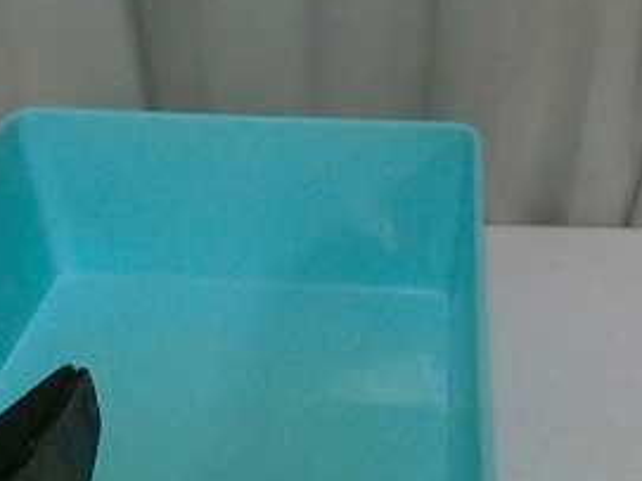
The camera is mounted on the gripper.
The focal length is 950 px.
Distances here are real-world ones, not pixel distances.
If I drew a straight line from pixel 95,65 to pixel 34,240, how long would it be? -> 10.2 cm
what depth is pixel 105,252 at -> 54.2 cm
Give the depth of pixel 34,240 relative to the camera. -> 51.5 cm
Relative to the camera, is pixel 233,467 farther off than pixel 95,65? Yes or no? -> no
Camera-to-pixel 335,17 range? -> 50.5 cm
